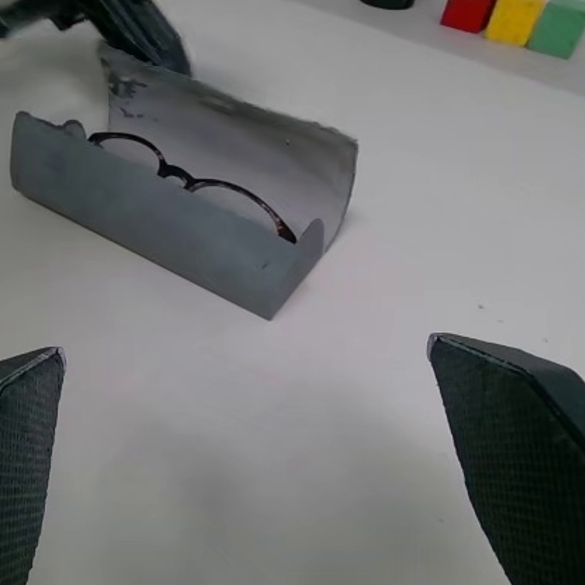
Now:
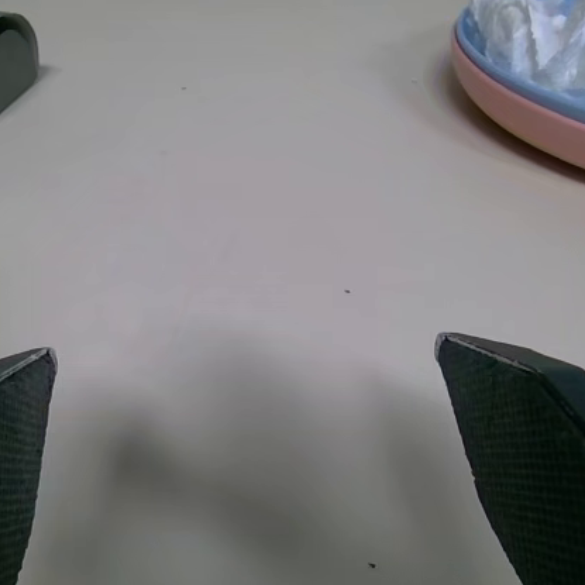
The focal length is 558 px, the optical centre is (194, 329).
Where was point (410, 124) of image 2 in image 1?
out of view
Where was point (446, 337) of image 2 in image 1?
on the gripper
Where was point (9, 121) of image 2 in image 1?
[291, 306]
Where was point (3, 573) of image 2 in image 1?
on the gripper
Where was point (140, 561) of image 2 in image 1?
out of view
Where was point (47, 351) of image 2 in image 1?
on the gripper
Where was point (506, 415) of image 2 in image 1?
on the gripper
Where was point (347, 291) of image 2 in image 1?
out of view
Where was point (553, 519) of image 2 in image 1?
on the gripper
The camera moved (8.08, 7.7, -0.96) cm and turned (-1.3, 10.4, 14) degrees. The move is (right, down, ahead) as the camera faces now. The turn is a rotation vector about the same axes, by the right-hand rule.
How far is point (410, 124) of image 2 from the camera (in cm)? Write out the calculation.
Same point in image 1: out of view, so can't triangulate
Estimated depth ≈ 26.6 cm
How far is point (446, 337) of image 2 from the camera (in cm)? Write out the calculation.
Same point in image 1: it moves with the camera, so can't triangulate
Estimated depth ≈ 10.0 cm
